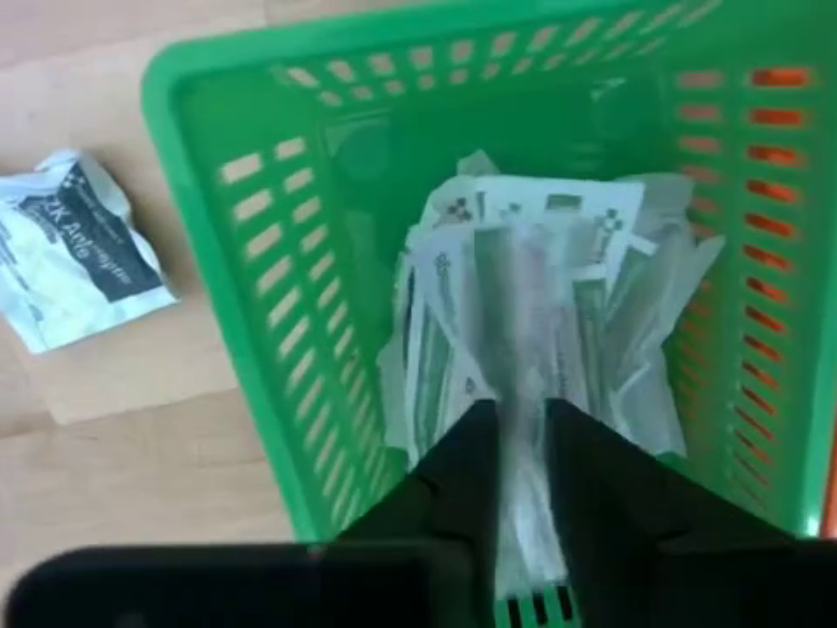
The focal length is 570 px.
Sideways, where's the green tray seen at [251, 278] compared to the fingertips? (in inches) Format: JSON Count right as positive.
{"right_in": -1.9}
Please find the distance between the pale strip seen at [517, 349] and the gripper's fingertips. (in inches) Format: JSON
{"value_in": 0.5}
